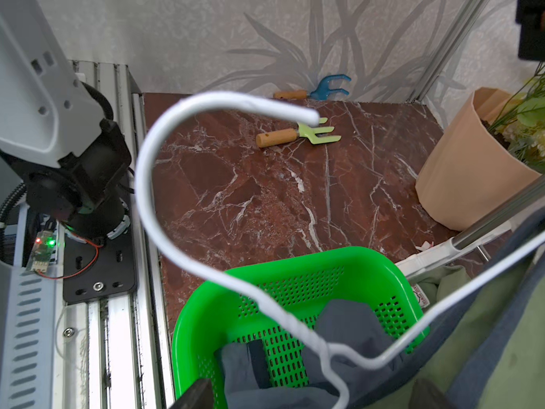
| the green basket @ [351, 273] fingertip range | 10.2 inches |
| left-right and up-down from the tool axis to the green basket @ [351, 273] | 2.0 inches to the right, 4.2 inches down |
